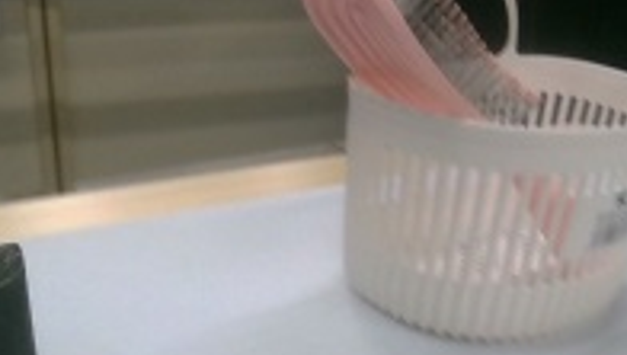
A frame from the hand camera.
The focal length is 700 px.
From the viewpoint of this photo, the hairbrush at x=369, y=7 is 0.252 m away.
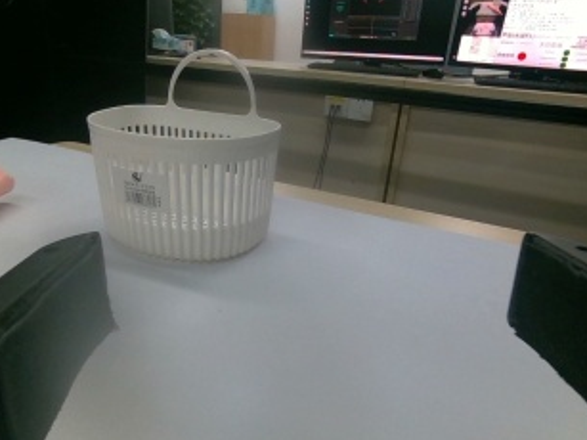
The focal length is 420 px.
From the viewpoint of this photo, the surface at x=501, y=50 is 1.541 m away.
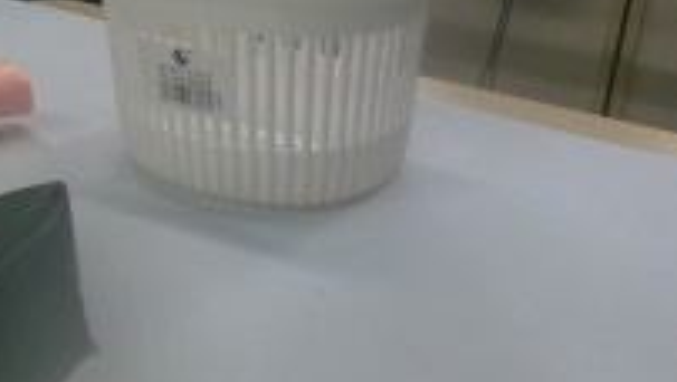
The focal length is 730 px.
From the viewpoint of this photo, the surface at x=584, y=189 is 0.366 m away.
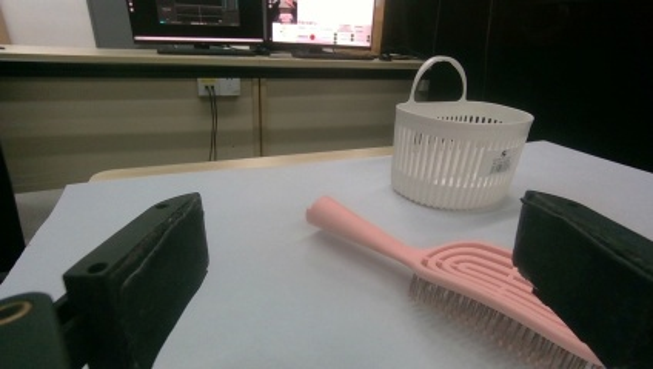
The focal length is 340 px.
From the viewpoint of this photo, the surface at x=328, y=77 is 1.596 m away.
